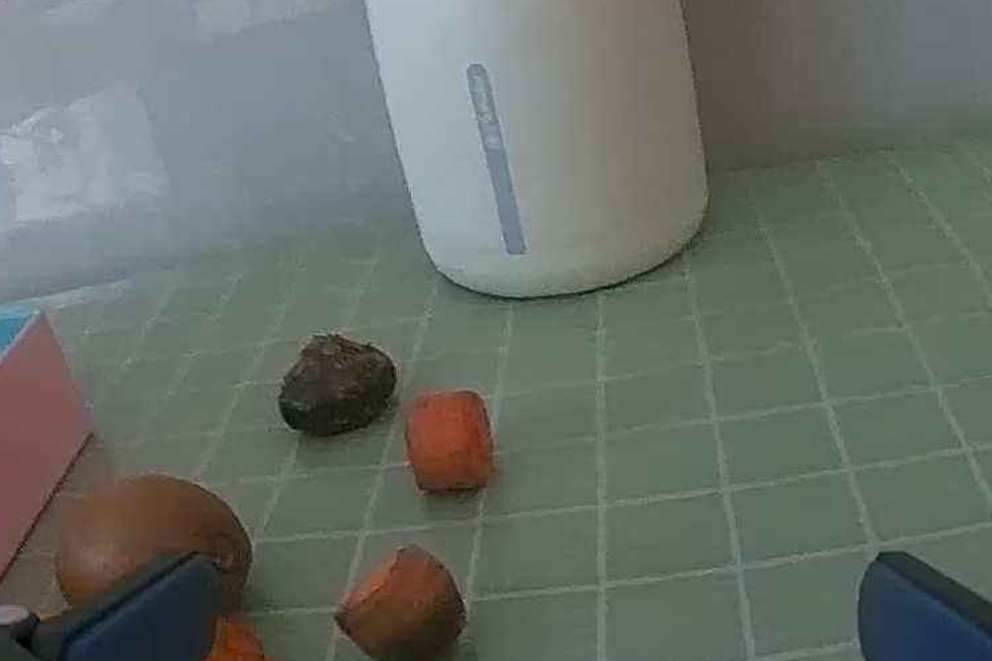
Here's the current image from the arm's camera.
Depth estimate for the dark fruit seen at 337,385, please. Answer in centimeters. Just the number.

34.6

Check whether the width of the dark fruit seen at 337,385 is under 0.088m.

yes

